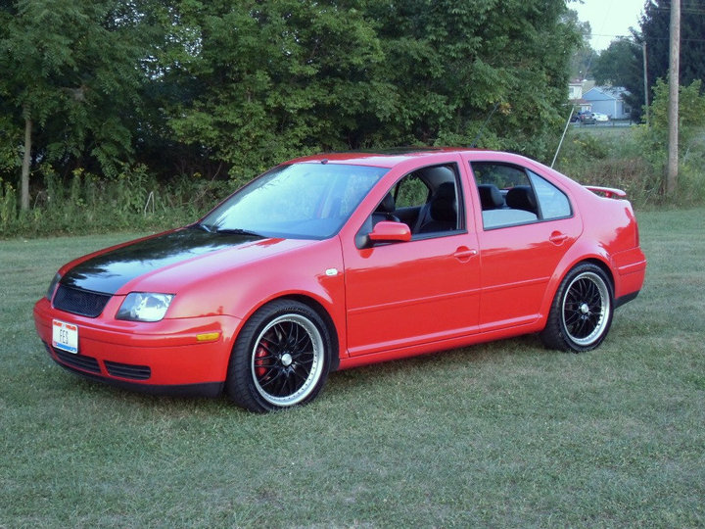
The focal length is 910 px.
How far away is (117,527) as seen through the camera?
145 inches

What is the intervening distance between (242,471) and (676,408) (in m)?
2.61

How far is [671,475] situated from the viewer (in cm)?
423

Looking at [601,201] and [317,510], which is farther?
[601,201]

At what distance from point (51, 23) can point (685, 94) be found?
67.0 feet

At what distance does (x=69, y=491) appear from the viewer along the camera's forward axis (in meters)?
4.01

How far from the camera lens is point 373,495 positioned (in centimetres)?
401

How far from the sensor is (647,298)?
8.81 meters

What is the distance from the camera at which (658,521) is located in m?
3.75

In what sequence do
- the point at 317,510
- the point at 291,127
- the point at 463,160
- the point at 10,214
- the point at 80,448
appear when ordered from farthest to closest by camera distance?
the point at 291,127 > the point at 10,214 > the point at 463,160 > the point at 80,448 > the point at 317,510

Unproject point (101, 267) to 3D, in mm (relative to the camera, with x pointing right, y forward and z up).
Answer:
(-1513, 5461, -21)

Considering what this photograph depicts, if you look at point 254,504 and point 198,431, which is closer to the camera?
point 254,504

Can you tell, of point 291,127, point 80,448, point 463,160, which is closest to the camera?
point 80,448

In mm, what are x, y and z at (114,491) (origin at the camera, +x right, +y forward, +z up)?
(-1058, 4023, -1006)

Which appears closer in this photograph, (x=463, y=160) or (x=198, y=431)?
(x=198, y=431)

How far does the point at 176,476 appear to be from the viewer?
421cm

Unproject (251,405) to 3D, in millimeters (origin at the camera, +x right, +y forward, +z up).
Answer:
(-574, 5133, -795)

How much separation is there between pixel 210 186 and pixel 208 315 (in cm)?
1505

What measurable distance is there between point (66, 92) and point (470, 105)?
962cm

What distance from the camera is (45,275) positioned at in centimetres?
1065

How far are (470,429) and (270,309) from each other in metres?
1.30

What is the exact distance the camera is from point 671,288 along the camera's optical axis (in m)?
9.34

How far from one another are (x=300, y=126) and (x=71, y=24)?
17.8 ft
